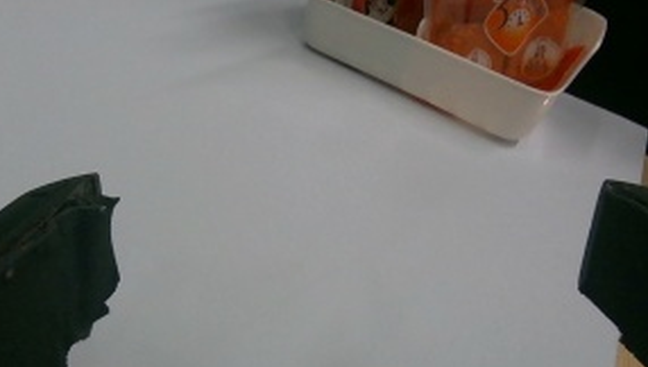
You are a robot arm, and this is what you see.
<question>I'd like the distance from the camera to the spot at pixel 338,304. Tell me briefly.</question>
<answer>It's about 23.0 cm away.</answer>
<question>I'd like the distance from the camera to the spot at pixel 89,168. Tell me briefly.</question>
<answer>It's about 25.4 cm away.</answer>
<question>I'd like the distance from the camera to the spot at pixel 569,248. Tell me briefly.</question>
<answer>It's about 31.7 cm away.</answer>
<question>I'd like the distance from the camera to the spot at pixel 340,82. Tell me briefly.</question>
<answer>It's about 41.3 cm away.</answer>
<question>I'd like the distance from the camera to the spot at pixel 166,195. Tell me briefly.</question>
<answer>It's about 25.4 cm away.</answer>
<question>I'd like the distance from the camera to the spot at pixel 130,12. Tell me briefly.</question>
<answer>It's about 41.2 cm away.</answer>
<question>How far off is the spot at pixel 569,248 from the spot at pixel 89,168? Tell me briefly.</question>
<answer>Straight line: 29.0 cm.</answer>
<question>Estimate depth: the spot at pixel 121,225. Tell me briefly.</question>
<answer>Its depth is about 23.1 cm.</answer>
